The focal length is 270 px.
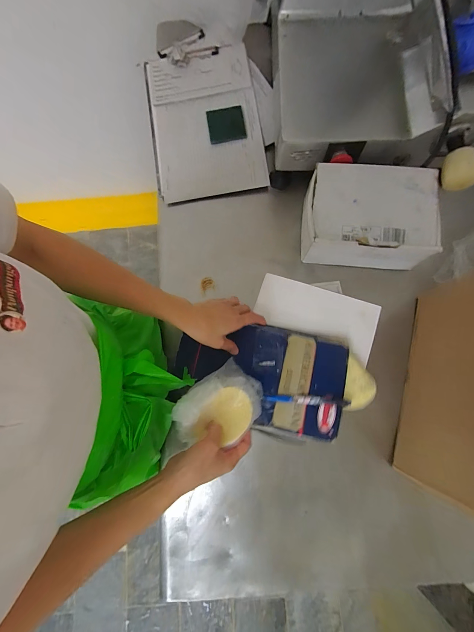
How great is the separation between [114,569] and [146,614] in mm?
206

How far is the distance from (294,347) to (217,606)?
123.1 cm

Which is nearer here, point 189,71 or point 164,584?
point 164,584

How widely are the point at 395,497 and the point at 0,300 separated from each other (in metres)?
0.560

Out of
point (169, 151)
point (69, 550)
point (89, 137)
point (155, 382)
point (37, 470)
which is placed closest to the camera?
point (37, 470)

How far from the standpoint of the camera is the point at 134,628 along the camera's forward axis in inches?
40.96

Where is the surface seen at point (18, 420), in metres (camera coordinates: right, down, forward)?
(-0.144, 0.069, 0.180)

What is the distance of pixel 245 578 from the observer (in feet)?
1.376

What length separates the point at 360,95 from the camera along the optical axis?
1.762 ft

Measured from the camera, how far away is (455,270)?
0.441 metres

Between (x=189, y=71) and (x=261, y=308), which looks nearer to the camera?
(x=261, y=308)

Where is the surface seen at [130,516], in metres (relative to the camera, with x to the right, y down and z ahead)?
(-0.117, 0.220, 0.298)

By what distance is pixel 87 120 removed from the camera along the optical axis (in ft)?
2.336

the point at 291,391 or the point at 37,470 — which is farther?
the point at 291,391

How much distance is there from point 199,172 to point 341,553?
715 mm

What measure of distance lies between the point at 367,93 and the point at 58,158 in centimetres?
96.7

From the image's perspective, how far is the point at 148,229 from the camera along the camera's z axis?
1.367 meters

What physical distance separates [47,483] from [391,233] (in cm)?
51.3

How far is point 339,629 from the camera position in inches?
38.86

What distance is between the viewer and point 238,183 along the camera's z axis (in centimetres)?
54.0

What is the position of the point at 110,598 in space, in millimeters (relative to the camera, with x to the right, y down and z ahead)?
(-493, 1105, 1064)

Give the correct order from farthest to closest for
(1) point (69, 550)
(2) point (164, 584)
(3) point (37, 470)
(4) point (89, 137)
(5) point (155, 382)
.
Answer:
(4) point (89, 137)
(2) point (164, 584)
(5) point (155, 382)
(1) point (69, 550)
(3) point (37, 470)

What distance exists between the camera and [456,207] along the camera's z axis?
58.7 cm
